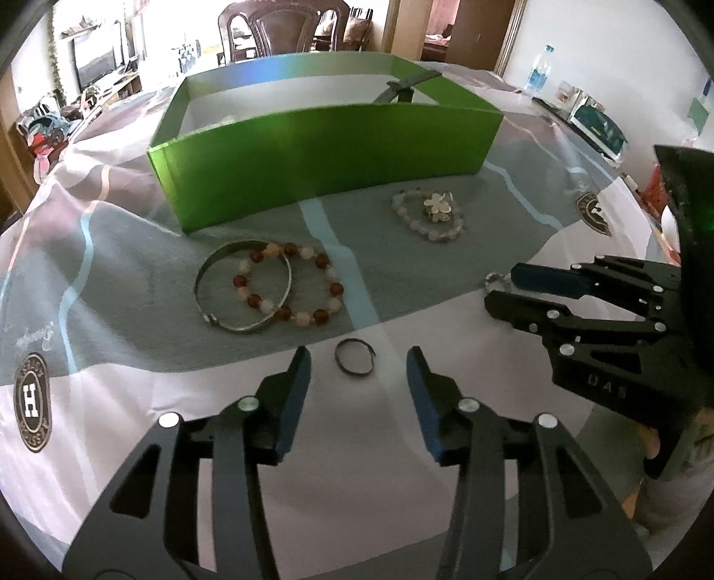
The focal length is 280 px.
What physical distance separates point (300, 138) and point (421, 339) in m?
0.14

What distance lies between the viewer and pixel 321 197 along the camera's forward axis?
0.636 ft

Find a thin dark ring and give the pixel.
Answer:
(354, 357)

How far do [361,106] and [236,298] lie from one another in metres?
0.14

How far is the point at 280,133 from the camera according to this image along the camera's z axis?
0.14m

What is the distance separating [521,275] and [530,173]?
0.653 ft

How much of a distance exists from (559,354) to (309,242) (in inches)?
5.91

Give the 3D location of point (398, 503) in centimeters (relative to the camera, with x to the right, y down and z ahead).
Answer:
(1.9, 10.3, 9.7)

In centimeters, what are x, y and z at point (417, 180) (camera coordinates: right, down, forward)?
(5.1, -8.8, 22.0)

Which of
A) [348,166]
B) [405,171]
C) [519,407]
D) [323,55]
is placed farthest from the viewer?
[323,55]

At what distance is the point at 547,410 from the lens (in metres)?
0.12

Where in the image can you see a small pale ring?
[496, 280]

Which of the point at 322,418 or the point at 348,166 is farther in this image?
the point at 348,166

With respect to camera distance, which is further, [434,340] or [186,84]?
[186,84]

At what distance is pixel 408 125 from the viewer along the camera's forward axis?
16.7 cm

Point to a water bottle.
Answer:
[540,67]

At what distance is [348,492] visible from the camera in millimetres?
98

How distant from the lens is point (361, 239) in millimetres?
179

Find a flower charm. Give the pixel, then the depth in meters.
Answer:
(440, 205), 0.191 meters

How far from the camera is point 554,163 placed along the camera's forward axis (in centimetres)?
31.6

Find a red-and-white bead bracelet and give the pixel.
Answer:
(290, 283)

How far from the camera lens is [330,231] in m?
0.18
